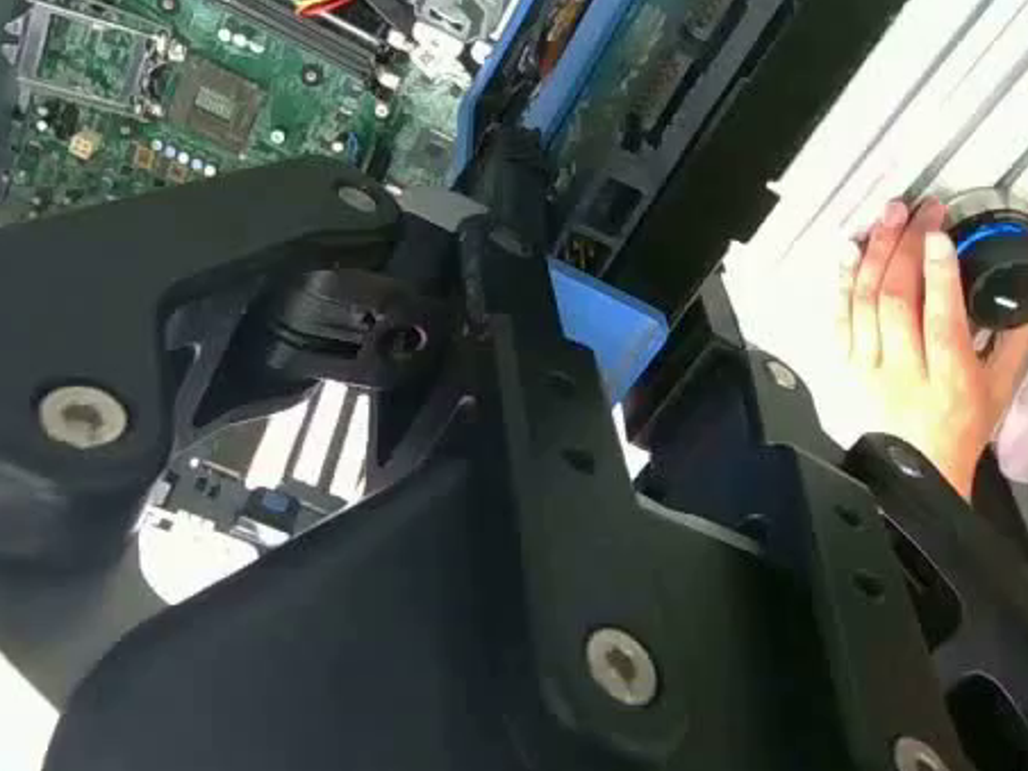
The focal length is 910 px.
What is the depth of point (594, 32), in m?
0.141
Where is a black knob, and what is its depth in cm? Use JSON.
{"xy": [1001, 237], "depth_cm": 46.9}
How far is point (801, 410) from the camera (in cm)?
12.0
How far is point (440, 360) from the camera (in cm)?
11.0
